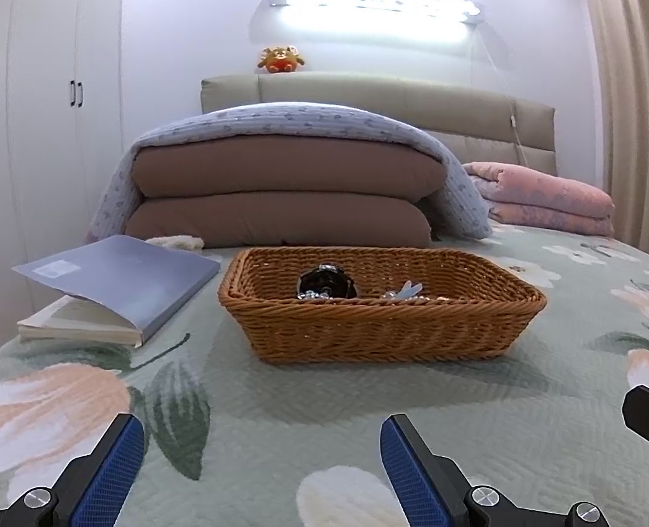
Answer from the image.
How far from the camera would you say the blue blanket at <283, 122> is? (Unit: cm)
71 cm from the camera.
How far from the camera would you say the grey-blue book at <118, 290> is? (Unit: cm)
37 cm from the camera.
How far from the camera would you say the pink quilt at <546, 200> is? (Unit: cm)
127 cm from the camera.
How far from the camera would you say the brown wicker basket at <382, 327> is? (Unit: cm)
29 cm from the camera.
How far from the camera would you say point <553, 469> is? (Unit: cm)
19 cm from the camera.
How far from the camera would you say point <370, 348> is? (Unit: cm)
30 cm from the camera.
